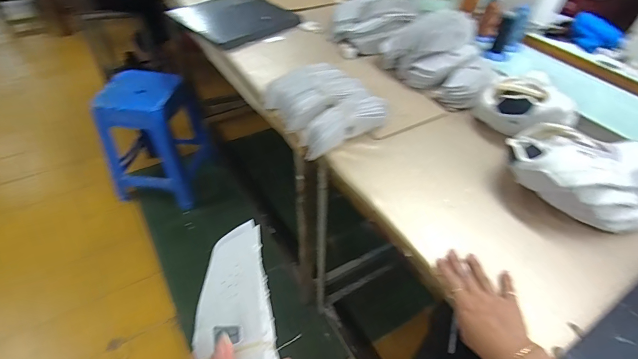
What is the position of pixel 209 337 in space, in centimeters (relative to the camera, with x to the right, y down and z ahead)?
(-8.8, 12.7, 29.3)

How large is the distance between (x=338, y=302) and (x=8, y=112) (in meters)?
2.148

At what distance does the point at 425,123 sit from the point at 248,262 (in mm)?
568

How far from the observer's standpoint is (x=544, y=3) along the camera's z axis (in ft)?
3.443

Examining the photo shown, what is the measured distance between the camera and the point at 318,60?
1042 mm

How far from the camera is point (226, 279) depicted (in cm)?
31.8

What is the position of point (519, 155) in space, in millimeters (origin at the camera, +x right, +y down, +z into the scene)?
(331, -39, 601)

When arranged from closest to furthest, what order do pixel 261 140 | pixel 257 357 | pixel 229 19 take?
pixel 257 357, pixel 229 19, pixel 261 140

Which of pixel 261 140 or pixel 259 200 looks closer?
pixel 259 200

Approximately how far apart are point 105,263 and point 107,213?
207mm

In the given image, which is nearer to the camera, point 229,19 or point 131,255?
point 229,19

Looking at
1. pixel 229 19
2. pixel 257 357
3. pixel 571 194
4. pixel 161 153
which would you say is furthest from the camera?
pixel 161 153

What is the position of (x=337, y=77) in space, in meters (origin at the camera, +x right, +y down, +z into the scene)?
(0.042, -0.226, 0.804)

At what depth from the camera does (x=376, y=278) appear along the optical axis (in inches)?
49.45

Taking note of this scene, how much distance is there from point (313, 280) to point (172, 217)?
2.313 ft

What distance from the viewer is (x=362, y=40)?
0.964 metres

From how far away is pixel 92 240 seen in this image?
1456 mm

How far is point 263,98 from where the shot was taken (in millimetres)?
823

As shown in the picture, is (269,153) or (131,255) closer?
(131,255)

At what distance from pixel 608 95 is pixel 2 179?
227.2cm

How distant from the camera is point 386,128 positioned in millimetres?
769

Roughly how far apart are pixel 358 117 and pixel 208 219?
1030mm

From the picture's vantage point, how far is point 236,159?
1575mm
